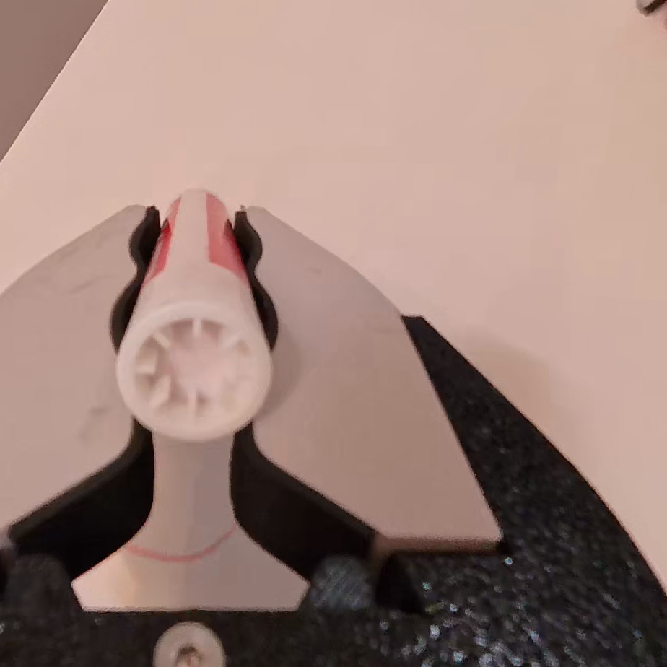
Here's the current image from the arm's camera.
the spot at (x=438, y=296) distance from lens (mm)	184
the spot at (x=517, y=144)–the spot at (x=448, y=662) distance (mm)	169
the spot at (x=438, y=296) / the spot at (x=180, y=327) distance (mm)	125
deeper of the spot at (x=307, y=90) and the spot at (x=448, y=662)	spot at (x=307, y=90)
